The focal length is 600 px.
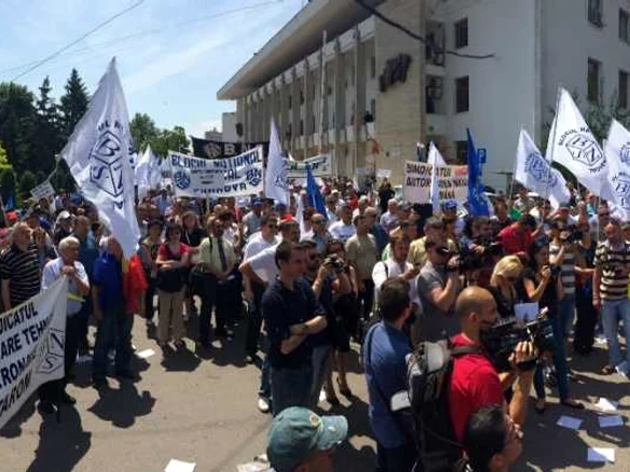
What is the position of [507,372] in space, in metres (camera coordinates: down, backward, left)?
(0.77, -3.42, -1.09)

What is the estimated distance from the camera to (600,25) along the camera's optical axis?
32.7 m

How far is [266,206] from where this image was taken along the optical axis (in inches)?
454

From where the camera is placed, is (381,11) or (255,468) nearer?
(255,468)

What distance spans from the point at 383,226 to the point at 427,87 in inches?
956

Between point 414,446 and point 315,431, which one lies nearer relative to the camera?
point 315,431

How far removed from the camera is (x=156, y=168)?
2176 cm

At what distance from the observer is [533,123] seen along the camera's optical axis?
93.8 feet

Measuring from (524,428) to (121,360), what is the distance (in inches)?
185

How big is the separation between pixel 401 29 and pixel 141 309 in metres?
26.5

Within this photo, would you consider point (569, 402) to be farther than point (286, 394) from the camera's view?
Yes

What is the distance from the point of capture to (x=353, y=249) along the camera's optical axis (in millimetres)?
8244

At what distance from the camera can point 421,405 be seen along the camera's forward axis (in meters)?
2.87

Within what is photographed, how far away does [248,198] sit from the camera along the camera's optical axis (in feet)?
53.8

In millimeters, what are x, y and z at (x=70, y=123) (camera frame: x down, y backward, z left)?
(-11857, -63220, 25694)

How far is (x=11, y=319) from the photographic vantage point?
4.56 metres

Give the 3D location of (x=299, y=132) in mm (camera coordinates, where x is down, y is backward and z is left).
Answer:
(-8825, -51026, 1326)

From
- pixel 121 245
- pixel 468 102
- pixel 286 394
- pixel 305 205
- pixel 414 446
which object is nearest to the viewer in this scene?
pixel 414 446

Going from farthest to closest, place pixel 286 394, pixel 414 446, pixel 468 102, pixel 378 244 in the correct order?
pixel 468 102 > pixel 378 244 > pixel 286 394 > pixel 414 446

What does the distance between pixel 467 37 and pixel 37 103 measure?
46.9 metres

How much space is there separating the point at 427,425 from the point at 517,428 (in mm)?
415

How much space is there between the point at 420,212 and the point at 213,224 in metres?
4.90

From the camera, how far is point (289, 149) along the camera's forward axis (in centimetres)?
5315
